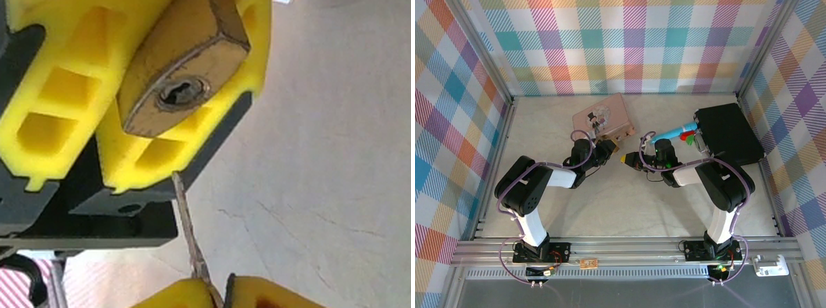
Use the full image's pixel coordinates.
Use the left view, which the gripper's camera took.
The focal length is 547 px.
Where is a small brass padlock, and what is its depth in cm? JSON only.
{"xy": [182, 56], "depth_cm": 9.3}
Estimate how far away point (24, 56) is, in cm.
8.8
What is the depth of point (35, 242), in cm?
12.9
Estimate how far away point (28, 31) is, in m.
0.086
